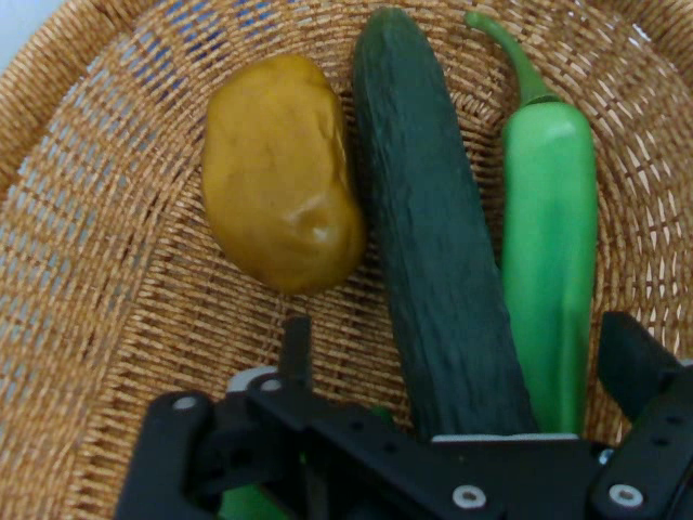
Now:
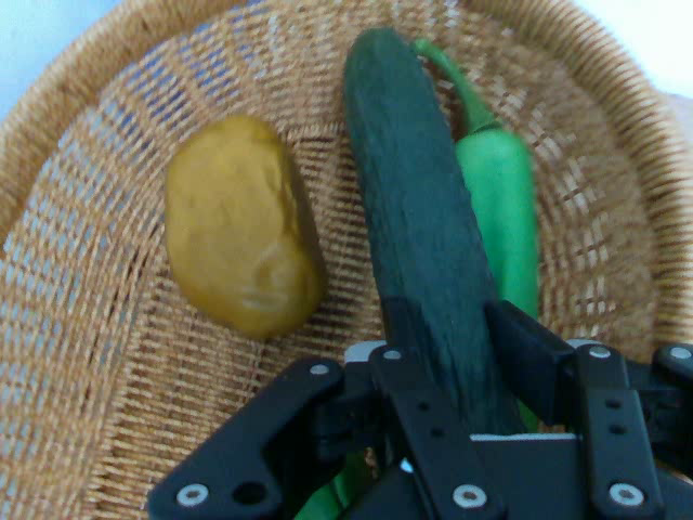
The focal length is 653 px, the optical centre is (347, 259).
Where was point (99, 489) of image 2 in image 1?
[95, 442]
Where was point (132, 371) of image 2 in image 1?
[142, 319]
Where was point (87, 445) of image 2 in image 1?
[86, 394]
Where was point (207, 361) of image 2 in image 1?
[225, 315]
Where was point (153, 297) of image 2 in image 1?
[171, 244]
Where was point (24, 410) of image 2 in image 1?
[21, 349]
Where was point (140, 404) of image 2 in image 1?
[148, 355]
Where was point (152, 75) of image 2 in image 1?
[193, 8]
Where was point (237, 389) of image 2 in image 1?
[256, 347]
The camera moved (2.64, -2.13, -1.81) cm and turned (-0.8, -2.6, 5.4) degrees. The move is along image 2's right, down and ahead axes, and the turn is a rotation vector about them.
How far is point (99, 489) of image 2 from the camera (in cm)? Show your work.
Match in image 1: (95, 442)
Lens distortion: small
Without the rotation = (95, 442) rotated by (0.8, 2.6, -5.4) degrees = (147, 450)
Parallax in x = 147 - 99 = 48 px
Pixels from centre = 147 - 347 = -200 px
Depth = (focal length * move right - pixels from centre * move ahead) / parallax = (653 * 2.64 - (-200) * (-1.81)) / 48 = (1723.92 - 362) / 48 = 1361.92 / 48 = 28.4 cm
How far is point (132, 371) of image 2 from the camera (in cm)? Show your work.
Match in image 1: (142, 319)
Lens distortion: small
Without the rotation = (142, 319) rotated by (0.8, 2.6, -5.4) degrees = (180, 326)
Parallax in x = 180 - 132 = 48 px
Pixels from centre = 180 - 347 = -167 px
Depth = (focal length * move right - pixels from centre * move ahead) / parallax = (653 * 2.64 - (-167) * (-1.81)) / 48 = (1723.92 - 302.27) / 48 = 1421.65 / 48 = 29.6 cm
